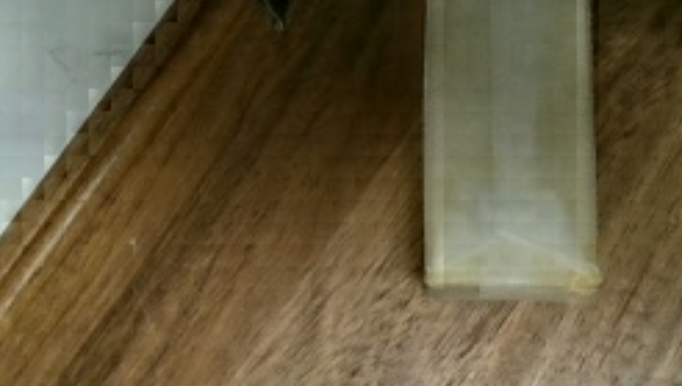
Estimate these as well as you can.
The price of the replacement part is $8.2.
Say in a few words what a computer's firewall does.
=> Blocks unwanted network traffic
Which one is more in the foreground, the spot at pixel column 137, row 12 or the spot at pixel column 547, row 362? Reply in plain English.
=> the spot at pixel column 547, row 362
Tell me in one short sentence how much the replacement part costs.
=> The replacement part costs $8.2.
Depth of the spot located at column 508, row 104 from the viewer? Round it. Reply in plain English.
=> Its depth is about 16cm.
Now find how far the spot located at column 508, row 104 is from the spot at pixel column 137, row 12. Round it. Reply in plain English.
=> Around 11cm.
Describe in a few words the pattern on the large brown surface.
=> Dark, streaky diagonal grain lines
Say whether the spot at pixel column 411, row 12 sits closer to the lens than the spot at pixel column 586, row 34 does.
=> No
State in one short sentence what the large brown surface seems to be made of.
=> It seems to be made of wood.
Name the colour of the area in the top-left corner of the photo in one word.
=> Grey
